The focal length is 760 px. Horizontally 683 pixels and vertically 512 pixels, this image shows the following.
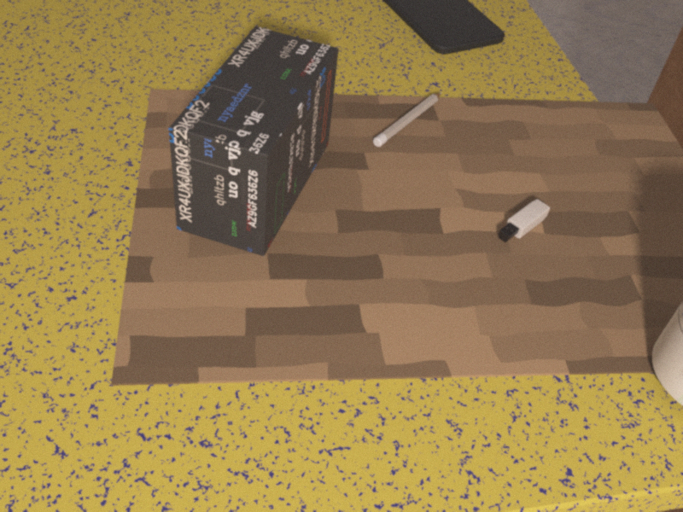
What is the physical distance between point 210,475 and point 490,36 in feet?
1.579

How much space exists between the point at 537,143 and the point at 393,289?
0.663ft

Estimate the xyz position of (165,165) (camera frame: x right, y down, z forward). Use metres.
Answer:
(-0.123, -0.064, 0.531)

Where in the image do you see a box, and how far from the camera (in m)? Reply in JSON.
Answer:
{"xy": [253, 139], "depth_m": 0.429}

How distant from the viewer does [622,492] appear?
1.288ft

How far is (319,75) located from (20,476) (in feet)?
0.938

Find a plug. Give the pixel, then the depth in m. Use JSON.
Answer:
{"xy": [524, 220], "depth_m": 0.513}

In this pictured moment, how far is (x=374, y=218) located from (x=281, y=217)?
65 mm

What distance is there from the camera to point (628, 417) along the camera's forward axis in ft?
1.396

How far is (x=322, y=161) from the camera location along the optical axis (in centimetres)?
55.1

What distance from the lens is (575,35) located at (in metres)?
2.519

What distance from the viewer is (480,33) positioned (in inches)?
27.12

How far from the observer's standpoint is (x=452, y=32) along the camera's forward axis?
68.5 cm

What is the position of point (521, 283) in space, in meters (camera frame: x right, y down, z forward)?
(0.115, 0.018, 0.486)

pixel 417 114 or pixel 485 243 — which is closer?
pixel 485 243

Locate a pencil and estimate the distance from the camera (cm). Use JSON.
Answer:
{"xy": [405, 119], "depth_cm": 58.4}

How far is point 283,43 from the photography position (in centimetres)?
50.2

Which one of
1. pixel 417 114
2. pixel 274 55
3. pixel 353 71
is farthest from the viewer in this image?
pixel 353 71

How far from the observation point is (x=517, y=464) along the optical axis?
0.398m
